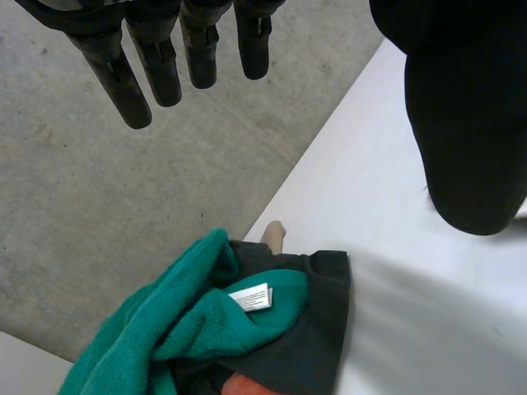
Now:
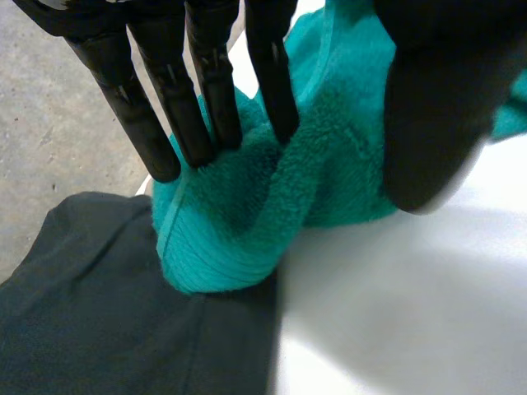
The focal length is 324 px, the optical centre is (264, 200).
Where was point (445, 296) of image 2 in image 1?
[425, 354]
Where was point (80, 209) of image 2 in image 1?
[235, 255]
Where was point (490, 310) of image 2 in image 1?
[441, 365]
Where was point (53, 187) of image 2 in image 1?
[202, 216]
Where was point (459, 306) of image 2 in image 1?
[430, 360]
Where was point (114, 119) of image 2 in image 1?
[244, 168]
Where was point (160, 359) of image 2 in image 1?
[283, 353]
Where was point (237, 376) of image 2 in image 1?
[320, 370]
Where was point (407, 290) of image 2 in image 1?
[409, 346]
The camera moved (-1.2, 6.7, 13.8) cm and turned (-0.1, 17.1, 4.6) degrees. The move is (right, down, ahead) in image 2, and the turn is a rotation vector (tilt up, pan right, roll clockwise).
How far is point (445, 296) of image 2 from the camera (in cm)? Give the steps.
Match in image 1: (425, 354)
Lens distortion: small
With the camera's turn undone = (425, 354) rotated by (0.1, -17.1, -4.6) degrees = (327, 330)
Shift in x = 327 - 445 = -118 px
Pixels from centre = 327 - 264 = 63 px
Depth = (focal length · move right - pixels from centre · move ahead) / shift = (324 · (-1.2) - 63 · 13.8) / (-118) = (-388.8 - 869.4) / (-118) = -1258.2 / (-118) = 10.7 cm
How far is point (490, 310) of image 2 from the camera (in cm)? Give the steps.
Match in image 1: (441, 365)
Lens distortion: small
With the camera's turn undone = (441, 365) rotated by (0.1, -17.1, -4.6) degrees = (341, 337)
Shift in x = 341 - 490 = -149 px
Pixels from centre = 341 - 264 = 77 px
Depth = (focal length · move right - pixels from centre · move ahead) / shift = (324 · (-1.2) - 77 · 13.8) / (-149) = (-388.8 - 1062.6) / (-149) = -1451.4 / (-149) = 9.7 cm
